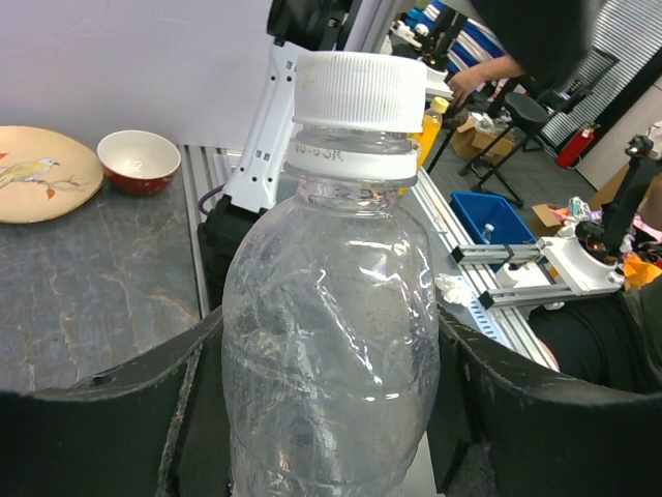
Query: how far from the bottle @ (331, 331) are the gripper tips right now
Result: About 6.4 cm.
